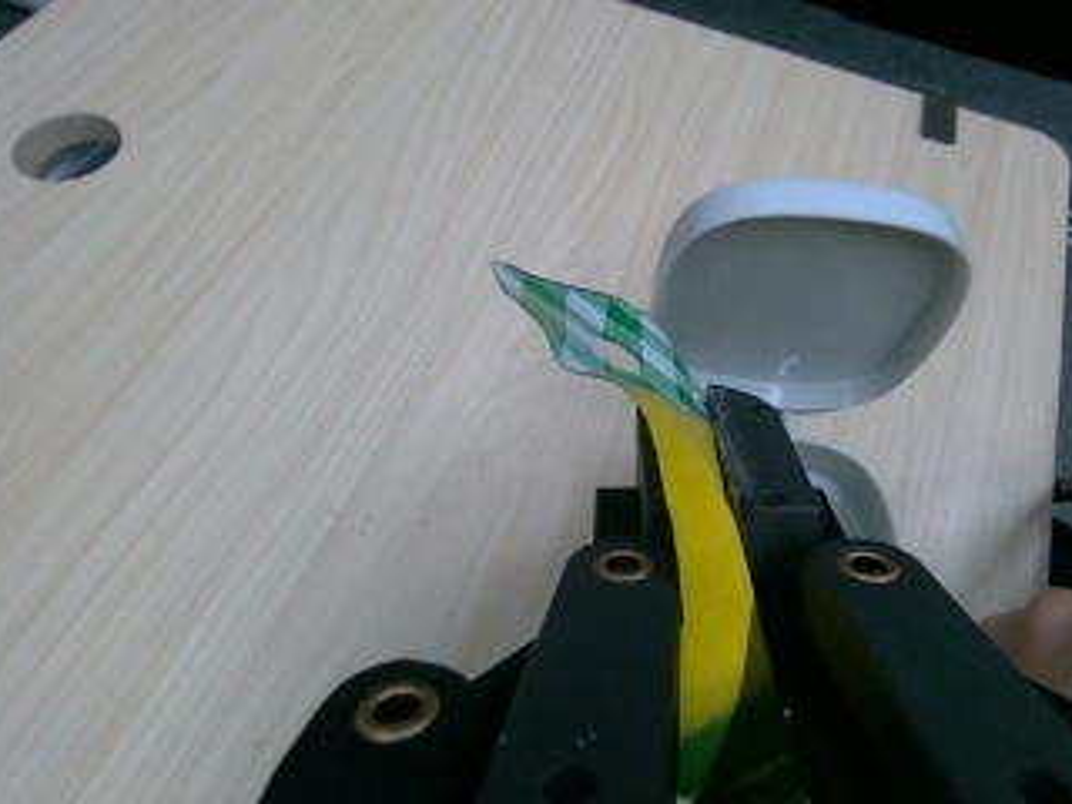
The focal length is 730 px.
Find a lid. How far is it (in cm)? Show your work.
Position in the image: (812, 273)
Opposite edges: (654, 296), (963, 296)
Size in the image = 963 - 654 = 309 px
Real size ~ 7.4 cm
Depth = focal length * real size / size in the image = 730 * 7.4 / 309 = 17.5 cm
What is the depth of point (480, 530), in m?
0.296
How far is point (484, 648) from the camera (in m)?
0.275
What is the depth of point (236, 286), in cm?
34.1
